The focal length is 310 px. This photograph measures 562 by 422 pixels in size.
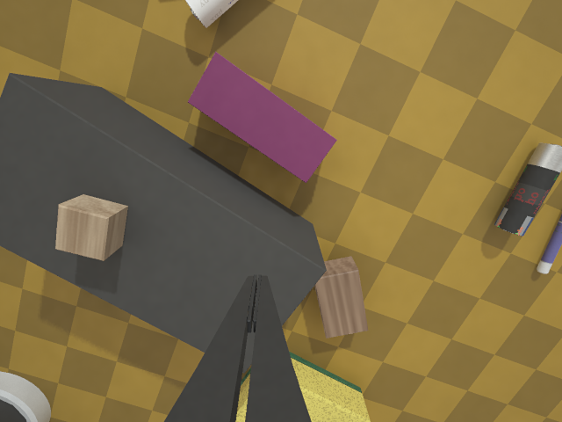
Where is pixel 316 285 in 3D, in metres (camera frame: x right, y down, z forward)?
(0.029, 0.060, 0.246)

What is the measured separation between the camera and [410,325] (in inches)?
11.37

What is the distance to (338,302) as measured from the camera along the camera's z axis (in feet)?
0.82

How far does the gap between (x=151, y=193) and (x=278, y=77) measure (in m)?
0.13

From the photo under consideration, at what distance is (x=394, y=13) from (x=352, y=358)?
295mm

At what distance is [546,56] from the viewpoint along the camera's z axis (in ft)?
0.72

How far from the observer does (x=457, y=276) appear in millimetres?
273

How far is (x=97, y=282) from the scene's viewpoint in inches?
7.15

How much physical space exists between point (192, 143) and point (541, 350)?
37.8cm

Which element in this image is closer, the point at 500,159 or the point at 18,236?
the point at 18,236

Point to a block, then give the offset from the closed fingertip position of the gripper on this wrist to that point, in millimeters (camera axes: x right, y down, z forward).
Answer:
(261, 118), offset (-3, -89, 66)

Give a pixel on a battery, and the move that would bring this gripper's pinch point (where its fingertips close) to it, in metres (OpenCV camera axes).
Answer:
(531,189), offset (0.199, -0.046, 0.099)

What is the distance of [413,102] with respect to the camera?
0.23 meters

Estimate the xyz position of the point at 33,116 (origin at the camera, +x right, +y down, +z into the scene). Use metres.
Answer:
(-0.124, -0.047, 0.153)

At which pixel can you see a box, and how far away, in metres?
(169, 215), 0.169 metres

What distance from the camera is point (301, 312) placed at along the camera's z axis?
284 mm

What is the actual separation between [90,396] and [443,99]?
1.405 feet

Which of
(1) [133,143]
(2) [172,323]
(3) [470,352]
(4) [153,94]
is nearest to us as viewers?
(1) [133,143]

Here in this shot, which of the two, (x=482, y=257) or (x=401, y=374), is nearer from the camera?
(x=482, y=257)

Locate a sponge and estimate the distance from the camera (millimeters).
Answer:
(319, 395), 268 millimeters

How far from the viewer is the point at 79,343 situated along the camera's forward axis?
0.29 m
